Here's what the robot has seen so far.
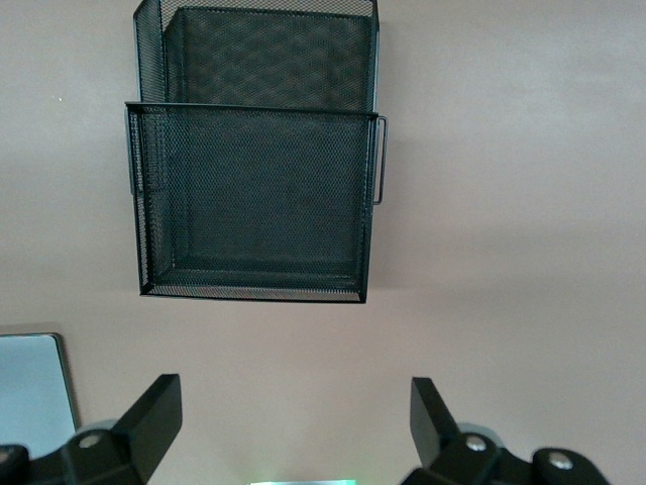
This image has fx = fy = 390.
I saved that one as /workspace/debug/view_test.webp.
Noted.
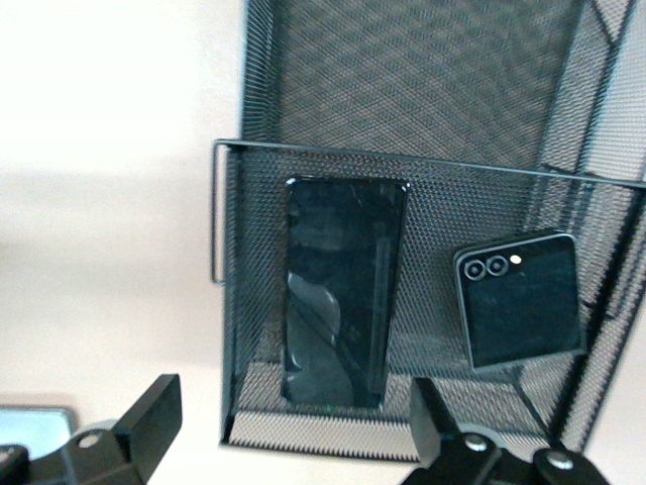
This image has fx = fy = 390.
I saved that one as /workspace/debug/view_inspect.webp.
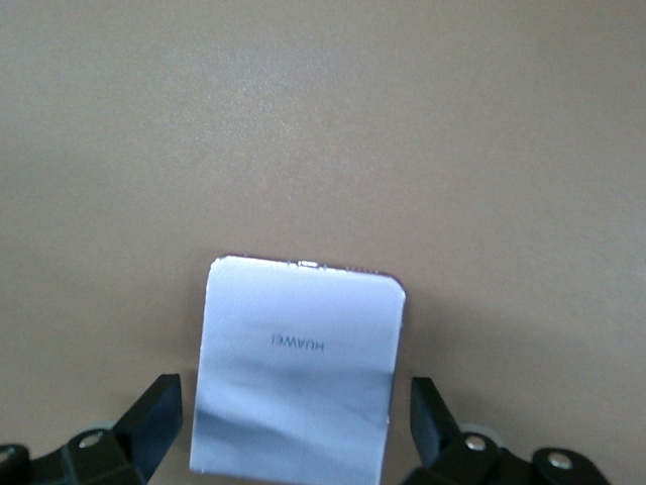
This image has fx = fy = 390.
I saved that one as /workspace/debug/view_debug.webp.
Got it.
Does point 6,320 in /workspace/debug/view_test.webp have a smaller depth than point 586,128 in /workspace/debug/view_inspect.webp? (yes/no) no
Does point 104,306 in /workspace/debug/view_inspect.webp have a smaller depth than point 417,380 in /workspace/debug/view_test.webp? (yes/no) no
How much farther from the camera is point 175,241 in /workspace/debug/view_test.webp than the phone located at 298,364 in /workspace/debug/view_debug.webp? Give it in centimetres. 37.5 centimetres
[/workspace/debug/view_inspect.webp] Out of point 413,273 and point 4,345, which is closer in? point 413,273
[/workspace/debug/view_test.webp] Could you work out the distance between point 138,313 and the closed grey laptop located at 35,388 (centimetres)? 21.2 centimetres
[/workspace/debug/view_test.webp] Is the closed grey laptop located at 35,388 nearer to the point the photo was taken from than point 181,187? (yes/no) no
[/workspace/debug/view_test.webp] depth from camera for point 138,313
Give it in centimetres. 58.4 centimetres
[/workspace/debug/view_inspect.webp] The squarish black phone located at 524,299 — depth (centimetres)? 23.9 centimetres
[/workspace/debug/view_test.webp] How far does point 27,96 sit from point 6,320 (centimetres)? 33.1 centimetres
